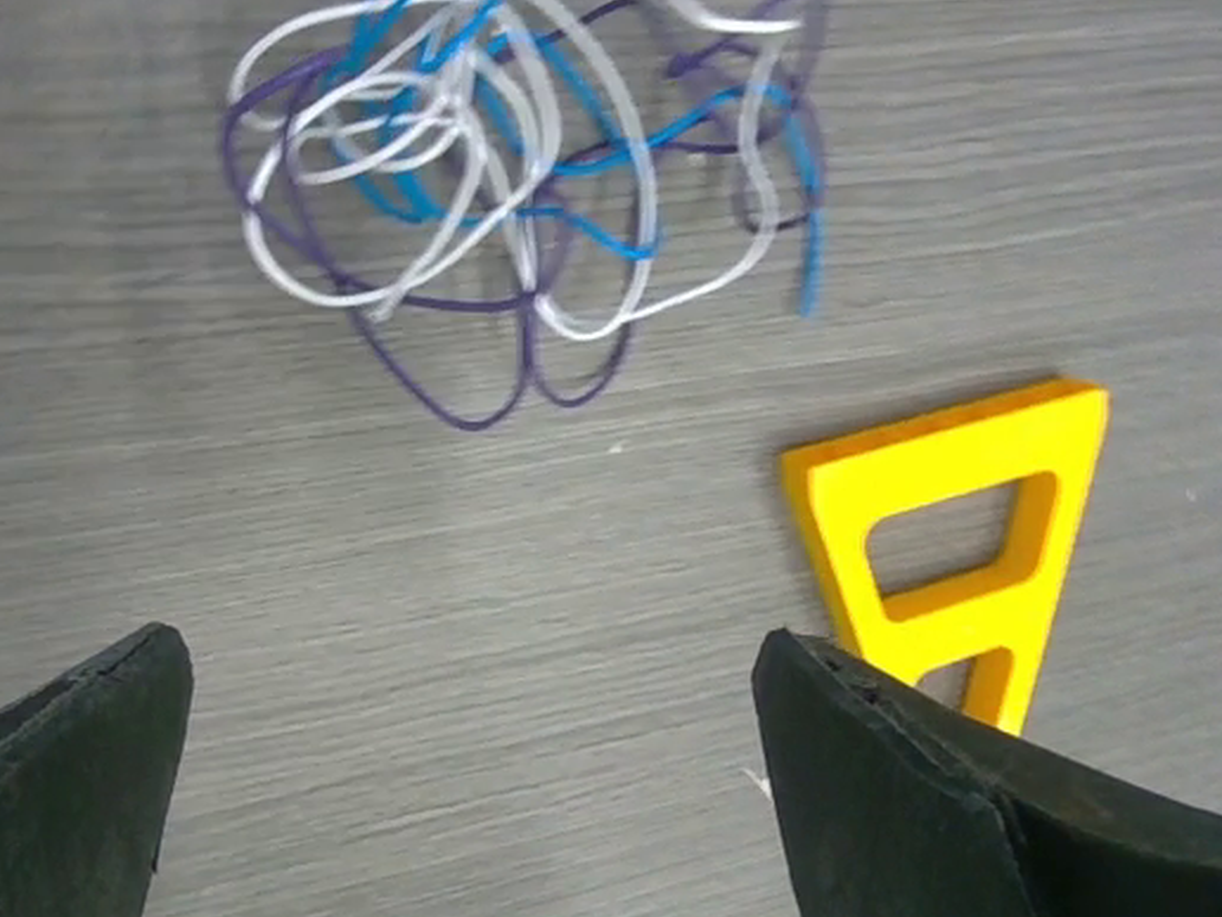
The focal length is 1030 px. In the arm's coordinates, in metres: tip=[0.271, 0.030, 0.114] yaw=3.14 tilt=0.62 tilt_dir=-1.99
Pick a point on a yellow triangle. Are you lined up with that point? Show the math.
Yellow triangle: at (1026, 434)
Where the gripper would land, going straight down: (367, 464)
Error right in the picture ≈ 0.181 m
Error up in the picture ≈ -0.001 m
Picture right, in the arm's axes = (cos(yaw), sin(yaw)) = (cos(3.14), sin(3.14)) = (-1.000, 0.002)
Picture up, in the arm's axes = (-sin(yaw), cos(yaw)) = (-0.002, -1.000)
Move = error right · picture right + error up · picture up = 0.181 · (-1.000, 0.002) + (-0.001) · (-0.002, -1.000) = (-0.181, 0.001) m
New position = tip + move = (0.271, 0.030) + (-0.181, 0.001) = (0.090, 0.031) m
Distance to move = √((-0.181)² + 0.001²) = 0.181 m
Lined up (within 0.02 m)? 0.181 ≥ 0.02, so no
